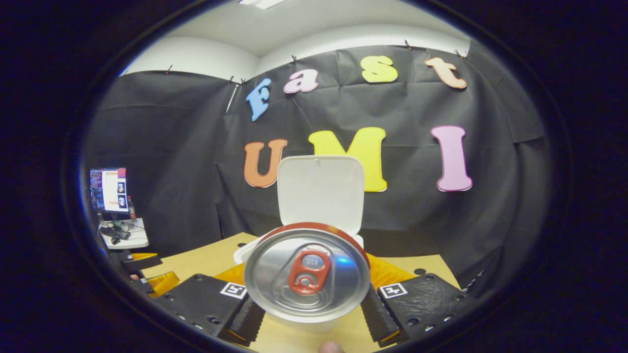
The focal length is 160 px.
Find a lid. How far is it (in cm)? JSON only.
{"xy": [320, 193], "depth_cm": 32.1}
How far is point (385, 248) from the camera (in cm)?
58.9
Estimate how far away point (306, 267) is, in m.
0.075
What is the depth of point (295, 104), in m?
0.796
